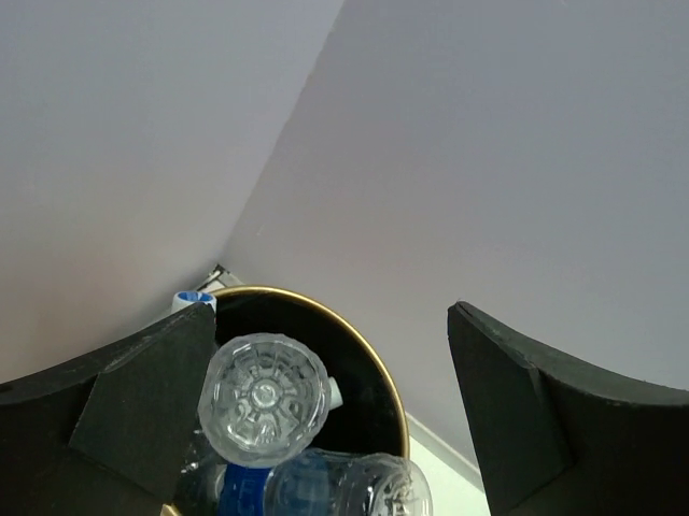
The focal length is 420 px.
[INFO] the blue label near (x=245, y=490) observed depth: 0.308 metres
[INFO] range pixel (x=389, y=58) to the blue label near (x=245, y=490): 0.446 metres
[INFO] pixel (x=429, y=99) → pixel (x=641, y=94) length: 0.204 metres
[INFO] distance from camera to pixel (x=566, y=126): 0.433 metres
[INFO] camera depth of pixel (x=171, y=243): 0.514 metres
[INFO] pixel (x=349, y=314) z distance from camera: 0.670 metres
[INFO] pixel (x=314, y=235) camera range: 0.625 metres
